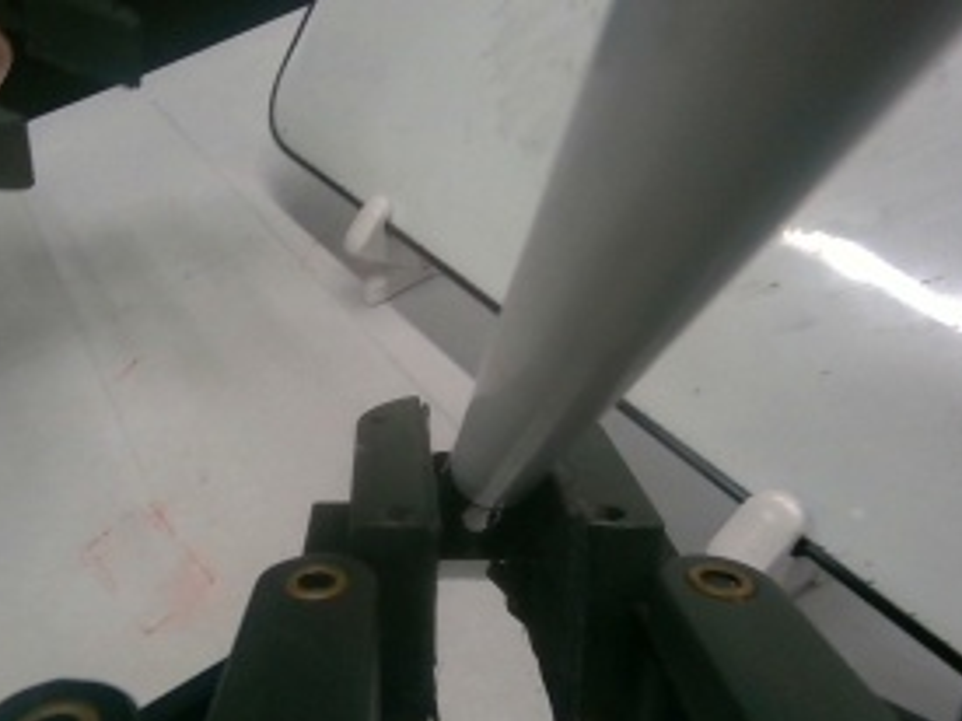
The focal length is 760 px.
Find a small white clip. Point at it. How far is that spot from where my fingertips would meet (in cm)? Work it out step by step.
Where the fingertips would meet: pixel (464, 463), depth ~ 11.2 cm
Small white clip: pixel (397, 271), depth ~ 28.4 cm
Ahead = object depth - fingertip depth = 28.4 - 11.2 = 17.2 cm
Right of the fingertips ~ -1.2 cm
Down from the fingertips ~ -6.2 cm
Distance = sqrt(ahead**2 + right**2 + down**2) = sqrt(17.2**2 + (-1.2)**2 + (-6.2)**2) = 18.3 cm
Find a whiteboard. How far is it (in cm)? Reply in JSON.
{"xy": [904, 376], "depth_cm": 15.0}
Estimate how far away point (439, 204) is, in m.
0.254
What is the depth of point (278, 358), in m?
0.282
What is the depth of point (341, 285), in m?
0.304
